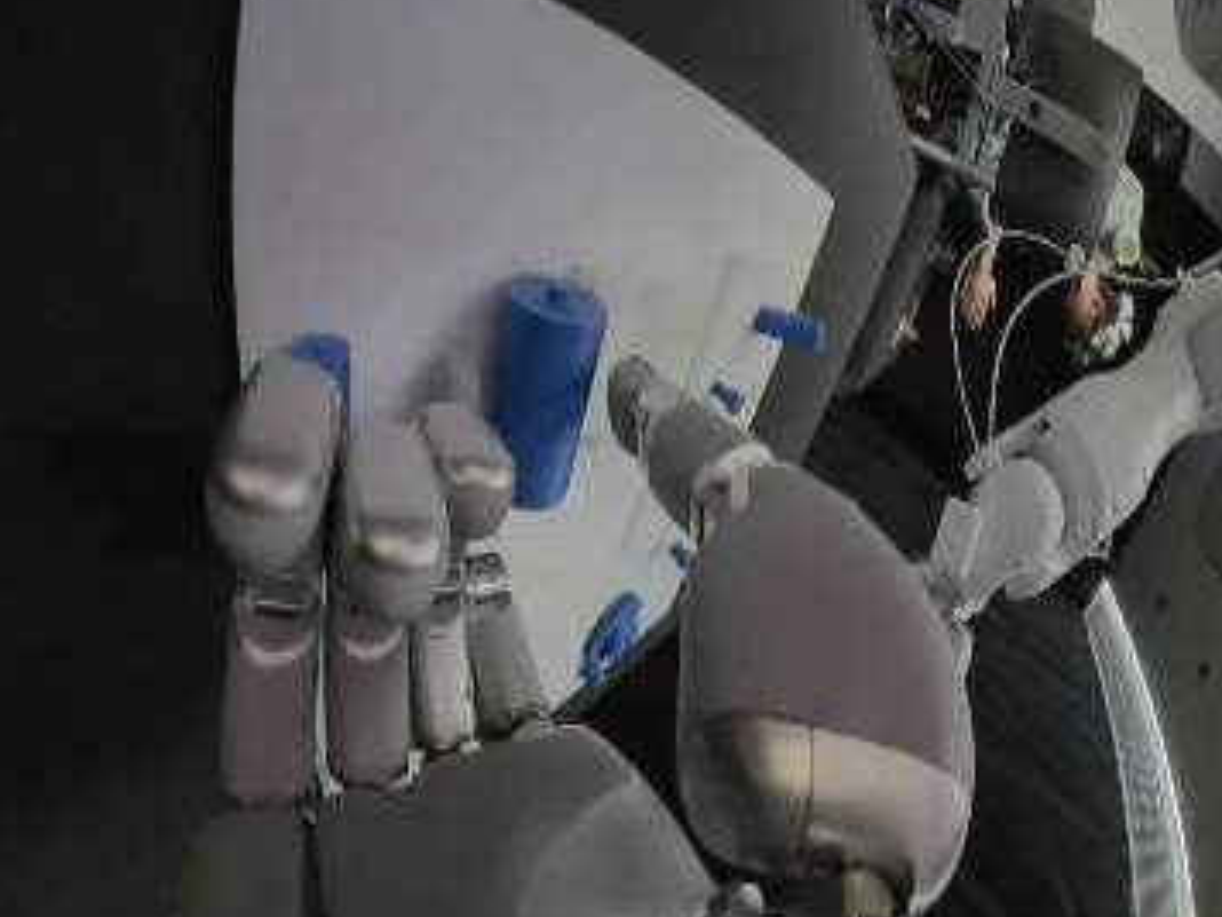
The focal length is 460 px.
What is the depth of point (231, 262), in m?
0.089
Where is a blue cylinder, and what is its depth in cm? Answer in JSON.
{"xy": [550, 331], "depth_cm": 13.3}
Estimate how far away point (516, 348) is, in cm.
13.9
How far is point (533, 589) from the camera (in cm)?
24.8
